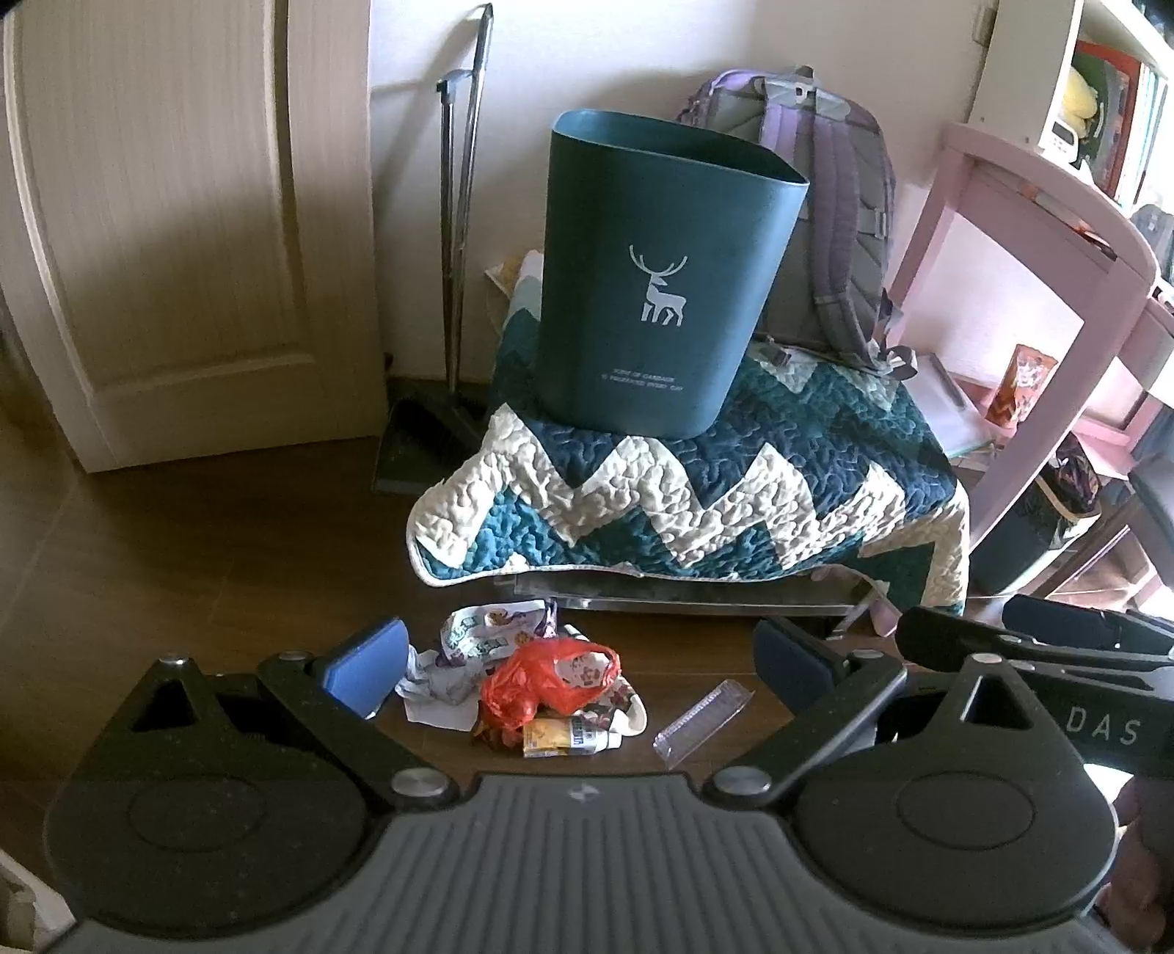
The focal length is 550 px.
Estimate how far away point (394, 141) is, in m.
0.724
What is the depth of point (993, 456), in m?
0.909
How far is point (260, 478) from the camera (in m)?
0.976
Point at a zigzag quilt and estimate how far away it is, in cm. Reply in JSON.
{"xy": [821, 465], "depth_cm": 58.4}
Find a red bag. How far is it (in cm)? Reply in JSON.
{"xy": [527, 684], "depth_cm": 68.7}
